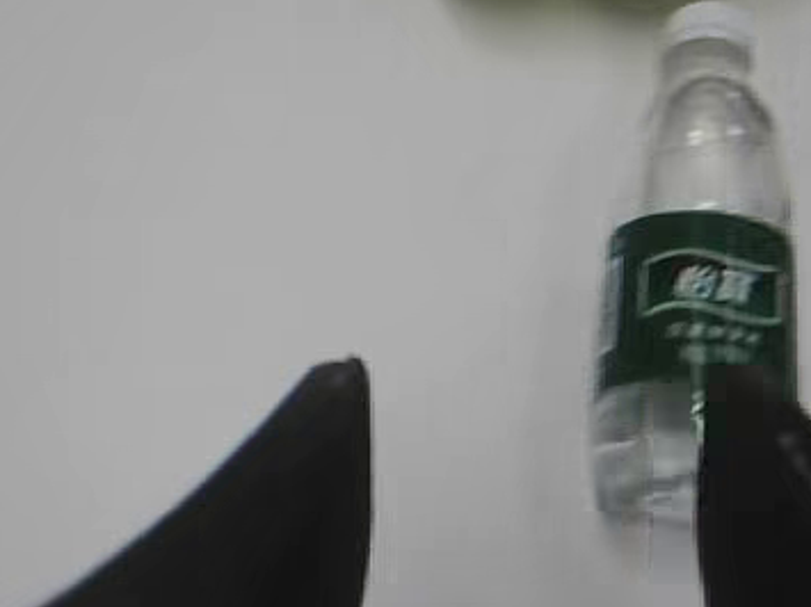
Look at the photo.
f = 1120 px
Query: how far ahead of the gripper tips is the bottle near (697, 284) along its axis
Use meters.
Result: around 0.185 m
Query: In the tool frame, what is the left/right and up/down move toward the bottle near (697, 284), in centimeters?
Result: right: 5.1 cm, then down: 8.1 cm
